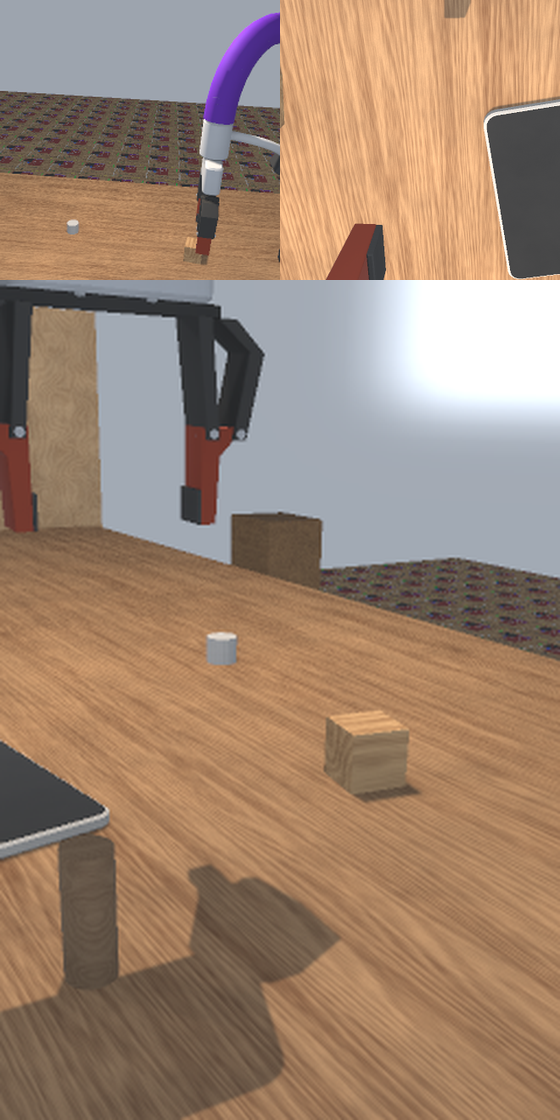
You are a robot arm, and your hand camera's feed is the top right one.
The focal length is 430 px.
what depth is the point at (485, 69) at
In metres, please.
About 0.298 m
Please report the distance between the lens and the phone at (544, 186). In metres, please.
About 0.323 m
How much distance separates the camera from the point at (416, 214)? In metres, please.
About 0.356 m
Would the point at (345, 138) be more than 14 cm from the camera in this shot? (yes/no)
Yes
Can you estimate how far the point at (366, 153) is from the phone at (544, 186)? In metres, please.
About 0.139 m
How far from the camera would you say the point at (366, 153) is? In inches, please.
About 13.2 in
